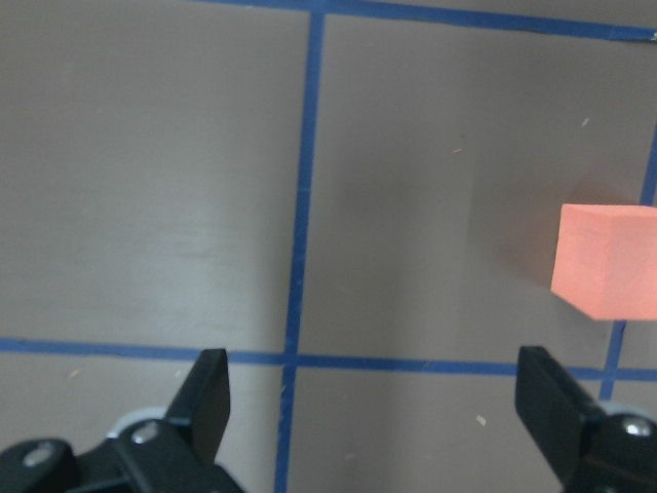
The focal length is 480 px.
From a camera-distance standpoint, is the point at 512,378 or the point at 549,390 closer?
the point at 549,390

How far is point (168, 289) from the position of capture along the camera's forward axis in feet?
1.037

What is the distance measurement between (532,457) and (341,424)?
14.3cm

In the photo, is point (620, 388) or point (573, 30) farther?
point (620, 388)

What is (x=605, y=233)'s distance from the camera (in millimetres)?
299

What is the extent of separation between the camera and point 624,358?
0.343 metres

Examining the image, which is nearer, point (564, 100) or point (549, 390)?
point (549, 390)

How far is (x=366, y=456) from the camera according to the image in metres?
0.339

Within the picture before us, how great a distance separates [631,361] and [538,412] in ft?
0.898

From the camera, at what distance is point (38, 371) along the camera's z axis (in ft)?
1.039

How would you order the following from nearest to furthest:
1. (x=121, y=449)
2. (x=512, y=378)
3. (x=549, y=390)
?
1. (x=121, y=449)
2. (x=549, y=390)
3. (x=512, y=378)

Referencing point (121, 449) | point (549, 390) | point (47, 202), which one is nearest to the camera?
point (121, 449)

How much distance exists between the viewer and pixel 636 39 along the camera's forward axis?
0.317 metres

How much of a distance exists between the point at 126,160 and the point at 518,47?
0.871ft

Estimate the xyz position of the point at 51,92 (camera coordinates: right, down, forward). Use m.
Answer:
(-0.174, -0.097, 0.296)

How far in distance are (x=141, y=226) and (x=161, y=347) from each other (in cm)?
8.2

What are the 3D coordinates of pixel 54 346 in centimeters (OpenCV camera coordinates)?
(-18.3, 6.5, 31.6)

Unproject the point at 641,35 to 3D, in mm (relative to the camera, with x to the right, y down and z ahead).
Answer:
(208, -143, 317)

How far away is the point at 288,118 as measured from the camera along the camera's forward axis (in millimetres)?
307

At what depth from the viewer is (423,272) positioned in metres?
0.326

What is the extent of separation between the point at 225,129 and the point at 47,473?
248 millimetres

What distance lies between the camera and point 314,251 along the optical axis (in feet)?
1.046

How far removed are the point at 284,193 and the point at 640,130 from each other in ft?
0.807
